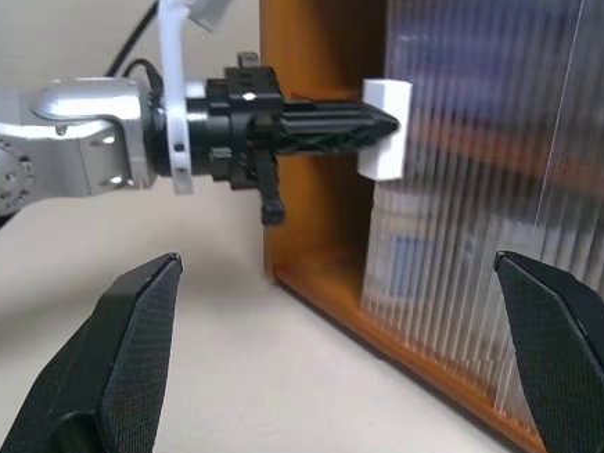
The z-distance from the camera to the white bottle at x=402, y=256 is 34.1 cm.
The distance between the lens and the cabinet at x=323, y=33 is 38.5 cm.
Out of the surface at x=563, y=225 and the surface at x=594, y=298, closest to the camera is the surface at x=594, y=298.
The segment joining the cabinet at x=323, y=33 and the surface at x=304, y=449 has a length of 27.5 cm.
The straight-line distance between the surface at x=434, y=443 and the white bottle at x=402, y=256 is 11.2 cm.
